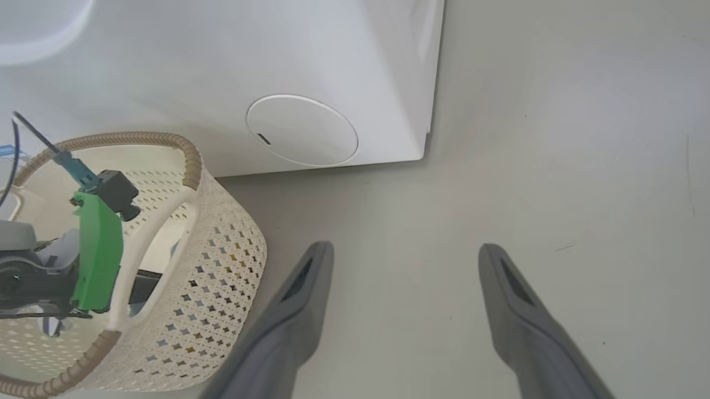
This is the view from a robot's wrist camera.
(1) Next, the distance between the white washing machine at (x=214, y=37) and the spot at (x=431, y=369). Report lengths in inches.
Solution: 12.3 inches
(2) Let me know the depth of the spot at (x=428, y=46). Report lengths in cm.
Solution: 39.7 centimeters
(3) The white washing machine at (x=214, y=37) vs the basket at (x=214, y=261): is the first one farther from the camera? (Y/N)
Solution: N
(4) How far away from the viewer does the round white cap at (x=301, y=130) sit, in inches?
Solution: 14.5 inches
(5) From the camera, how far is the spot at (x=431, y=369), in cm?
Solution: 30.0 centimeters
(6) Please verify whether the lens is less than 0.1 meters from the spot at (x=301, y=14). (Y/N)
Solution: N
